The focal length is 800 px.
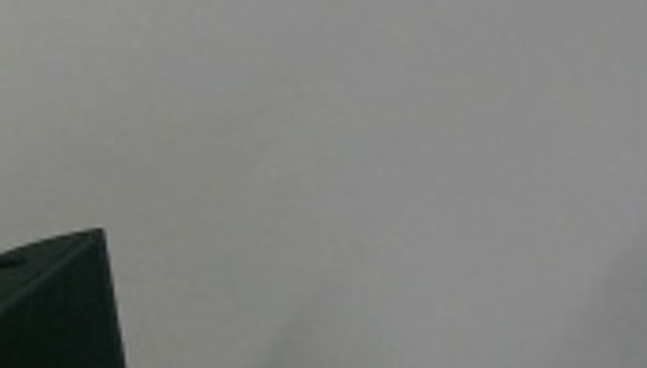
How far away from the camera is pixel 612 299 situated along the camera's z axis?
135mm

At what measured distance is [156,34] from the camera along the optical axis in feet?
0.58

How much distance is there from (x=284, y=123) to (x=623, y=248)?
0.07 metres

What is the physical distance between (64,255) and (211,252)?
60 millimetres

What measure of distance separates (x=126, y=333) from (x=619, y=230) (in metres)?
0.09

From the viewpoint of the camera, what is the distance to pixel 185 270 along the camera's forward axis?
0.479 feet

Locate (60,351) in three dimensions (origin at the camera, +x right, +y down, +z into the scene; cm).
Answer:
(-2.6, 1.7, 8.5)

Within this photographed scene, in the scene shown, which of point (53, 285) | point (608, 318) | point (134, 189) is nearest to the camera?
point (53, 285)

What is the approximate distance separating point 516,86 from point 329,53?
39 millimetres

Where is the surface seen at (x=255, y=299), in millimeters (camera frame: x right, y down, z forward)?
(-12, 20, 142)

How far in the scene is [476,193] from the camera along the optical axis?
14.9cm

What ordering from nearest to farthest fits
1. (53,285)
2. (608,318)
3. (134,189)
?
(53,285) → (608,318) → (134,189)

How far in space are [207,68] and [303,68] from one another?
1.9cm

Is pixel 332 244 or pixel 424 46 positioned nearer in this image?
pixel 332 244

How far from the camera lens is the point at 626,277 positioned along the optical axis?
13.7cm

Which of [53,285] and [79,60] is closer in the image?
[53,285]

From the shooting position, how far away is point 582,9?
174mm

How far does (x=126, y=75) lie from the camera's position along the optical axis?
0.17 meters

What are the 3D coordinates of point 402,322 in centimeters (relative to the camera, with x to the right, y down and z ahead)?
(1.4, 2.4, 13.7)

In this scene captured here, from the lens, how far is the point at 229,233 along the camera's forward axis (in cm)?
15.0

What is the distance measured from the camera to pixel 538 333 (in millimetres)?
133

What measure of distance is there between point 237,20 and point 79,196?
51 mm

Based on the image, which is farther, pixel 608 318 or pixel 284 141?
pixel 284 141
